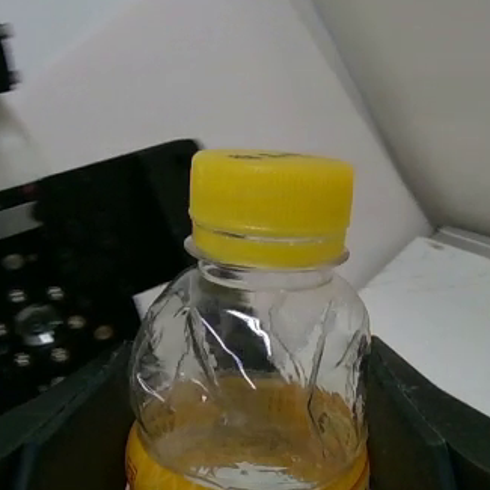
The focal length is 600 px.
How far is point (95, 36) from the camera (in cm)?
74.6
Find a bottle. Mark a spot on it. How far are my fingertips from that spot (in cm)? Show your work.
Where the fingertips would meet: pixel (250, 351), depth ≈ 14.9 cm
Bottle: pixel (249, 465), depth ≈ 10.5 cm
Forward = object depth - fingertip depth = 10.5 - 14.9 = -4.4 cm
Right of the fingertips ≈ 0.1 cm
Down from the fingertips ≈ 1.4 cm
Distance = √(forward² + right² + down²) = √((-4.4)² + 0.1² + 1.4²) = 4.6 cm
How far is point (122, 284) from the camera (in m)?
0.207
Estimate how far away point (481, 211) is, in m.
0.905
